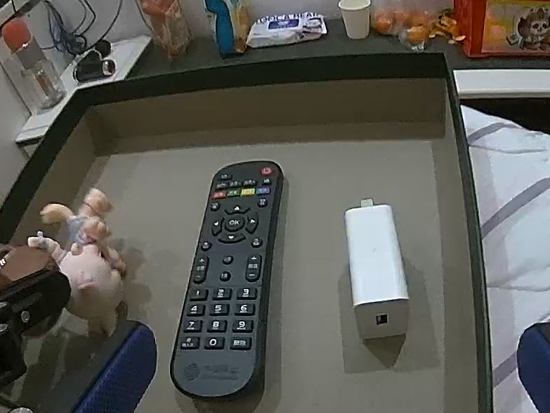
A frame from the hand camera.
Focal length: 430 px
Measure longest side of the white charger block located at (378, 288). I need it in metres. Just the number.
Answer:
0.064
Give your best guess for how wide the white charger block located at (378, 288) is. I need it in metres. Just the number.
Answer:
0.022
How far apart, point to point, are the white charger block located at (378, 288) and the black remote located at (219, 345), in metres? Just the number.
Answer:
0.078
